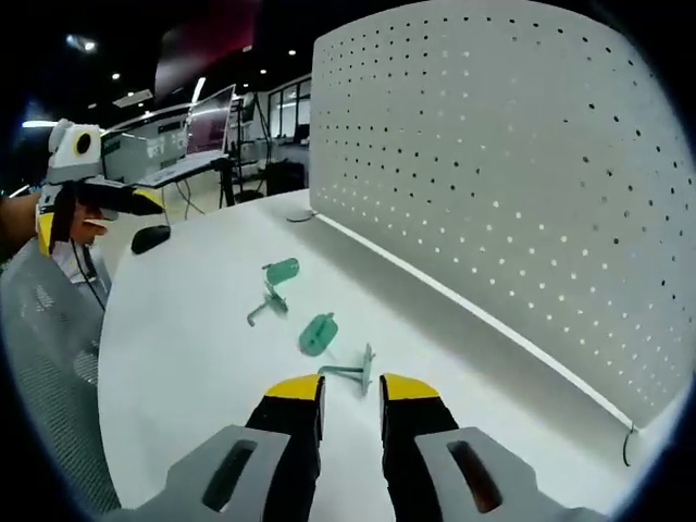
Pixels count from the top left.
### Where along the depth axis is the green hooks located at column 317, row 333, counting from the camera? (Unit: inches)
Estimated at 8.0 inches.

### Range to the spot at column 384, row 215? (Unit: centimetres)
30.8 centimetres, roughly.

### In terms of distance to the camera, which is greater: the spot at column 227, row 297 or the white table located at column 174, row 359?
The spot at column 227, row 297 is deeper.

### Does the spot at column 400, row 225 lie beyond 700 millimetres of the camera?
No

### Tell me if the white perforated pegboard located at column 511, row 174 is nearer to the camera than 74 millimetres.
No

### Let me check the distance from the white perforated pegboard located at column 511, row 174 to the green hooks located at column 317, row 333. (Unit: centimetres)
About 23.3 centimetres.

